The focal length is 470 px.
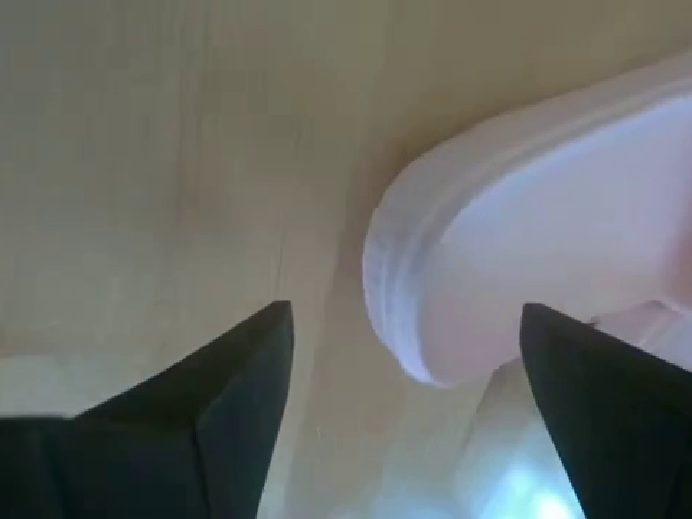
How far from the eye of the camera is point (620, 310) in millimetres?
198

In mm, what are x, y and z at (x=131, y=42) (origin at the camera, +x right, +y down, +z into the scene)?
(-44, -45, 97)

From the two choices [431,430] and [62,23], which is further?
[431,430]

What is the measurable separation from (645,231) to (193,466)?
0.592 ft

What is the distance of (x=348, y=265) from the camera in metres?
0.151

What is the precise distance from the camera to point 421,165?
0.445 feet

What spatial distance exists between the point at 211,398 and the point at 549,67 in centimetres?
14.0

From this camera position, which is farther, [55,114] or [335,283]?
[335,283]

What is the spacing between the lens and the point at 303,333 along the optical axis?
0.158 meters

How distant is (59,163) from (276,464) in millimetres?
137

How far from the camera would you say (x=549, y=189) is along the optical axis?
14.3 centimetres

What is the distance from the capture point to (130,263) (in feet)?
0.398

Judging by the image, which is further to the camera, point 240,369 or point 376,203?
point 376,203

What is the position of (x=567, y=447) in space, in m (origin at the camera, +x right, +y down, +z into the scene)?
(0.041, 0.035, 0.085)

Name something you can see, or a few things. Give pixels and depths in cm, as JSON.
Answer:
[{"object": "pink slide", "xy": [577, 216], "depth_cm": 15.5}]

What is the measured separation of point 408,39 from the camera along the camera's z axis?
12.2 cm

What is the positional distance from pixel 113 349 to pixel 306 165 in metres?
0.074

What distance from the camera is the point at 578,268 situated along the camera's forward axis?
6.67 inches
